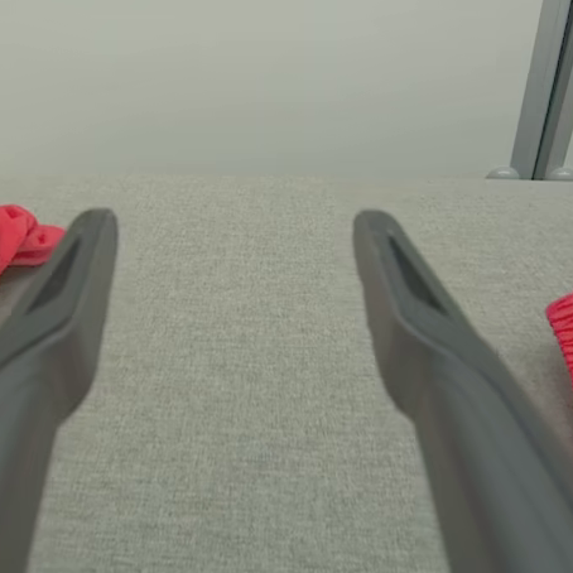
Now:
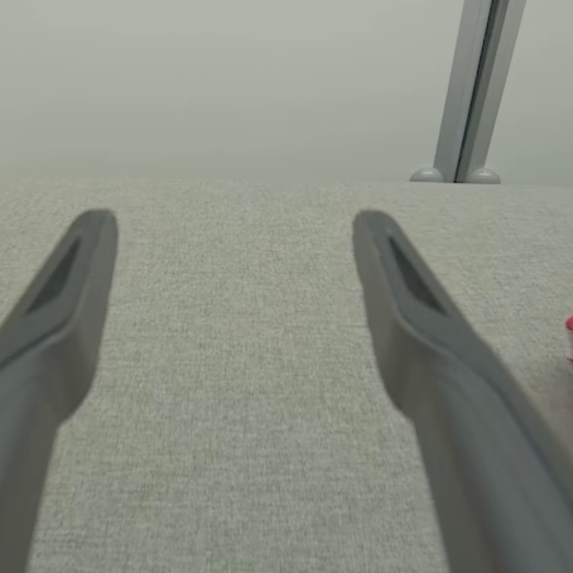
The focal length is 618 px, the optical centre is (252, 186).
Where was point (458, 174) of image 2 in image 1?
[536, 172]
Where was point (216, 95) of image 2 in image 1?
[290, 95]
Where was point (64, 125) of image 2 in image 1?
[143, 126]
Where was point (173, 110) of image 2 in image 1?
[248, 110]
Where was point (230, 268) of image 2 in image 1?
[323, 258]
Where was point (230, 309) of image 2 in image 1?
[327, 297]
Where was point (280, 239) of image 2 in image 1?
hidden
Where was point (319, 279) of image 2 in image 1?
hidden
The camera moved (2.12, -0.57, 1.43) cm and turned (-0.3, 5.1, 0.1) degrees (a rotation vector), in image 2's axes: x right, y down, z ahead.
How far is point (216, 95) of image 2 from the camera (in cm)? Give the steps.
Match in image 1: (290, 95)
Lens distortion: small
Without the rotation = (290, 95) rotated by (0.3, -5.1, -0.1) degrees = (235, 92)
Shift in x = 235 - 216 = 19 px
Pixels from centre = 235 - 252 = -17 px
Depth = (focal length · move right - pixels from centre · move ahead) / shift = (618 · 2.12 - (-17) · 1.43) / 19 = (1310.16 - (-24.31)) / 19 = 1334.47 / 19 = 70.2 cm
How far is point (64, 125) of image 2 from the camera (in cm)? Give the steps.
Match in image 1: (143, 126)
Lens distortion: small
Without the rotation = (143, 126) rotated by (0.3, -5.1, -0.1) degrees = (85, 122)
Shift in x = 85 - 64 = 21 px
Pixels from centre = 85 - 252 = -167 px
Depth = (focal length · move right - pixels from centre · move ahead) / shift = (618 · 2.12 - (-167) · 1.43) / 21 = (1310.16 - (-238.81)) / 21 = 1548.97 / 21 = 73.8 cm
